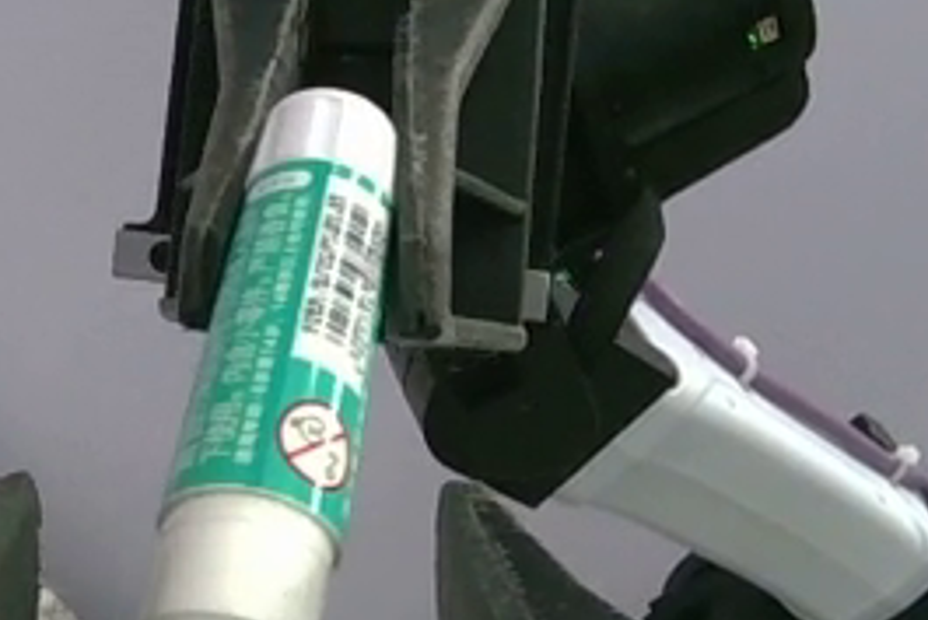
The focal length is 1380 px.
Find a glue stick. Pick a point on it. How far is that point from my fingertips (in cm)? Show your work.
Where the fingertips would meet: at (236, 510), depth ≈ 14.9 cm
Glue stick: at (274, 415), depth ≈ 14.2 cm
Forward = object depth − fingertip depth = 14.2 − 14.9 = -0.7 cm
Right of the fingertips ≈ 0.4 cm
Down from the fingertips ≈ -1.1 cm
Distance = √(forward² + right² + down²) = √((-0.7)² + 0.4² + (-1.1)²) = 1.4 cm
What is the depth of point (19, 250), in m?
0.836
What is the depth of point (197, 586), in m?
0.132
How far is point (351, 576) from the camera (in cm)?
88.7
